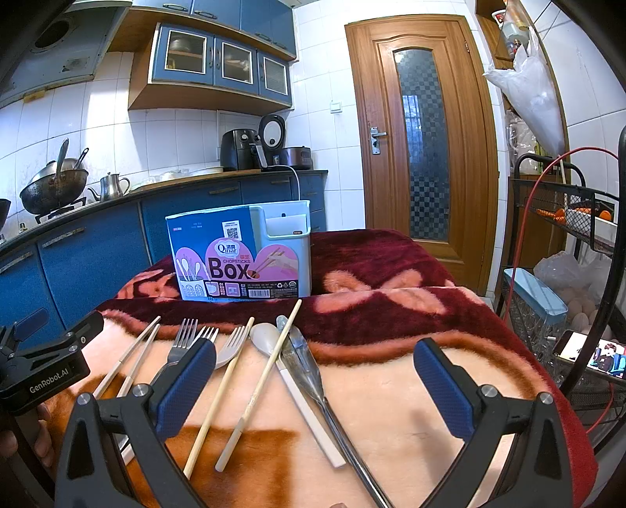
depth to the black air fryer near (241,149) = 46 inches
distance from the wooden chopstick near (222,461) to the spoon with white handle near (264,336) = 5 inches
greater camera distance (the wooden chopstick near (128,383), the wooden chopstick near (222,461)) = The wooden chopstick near (128,383)
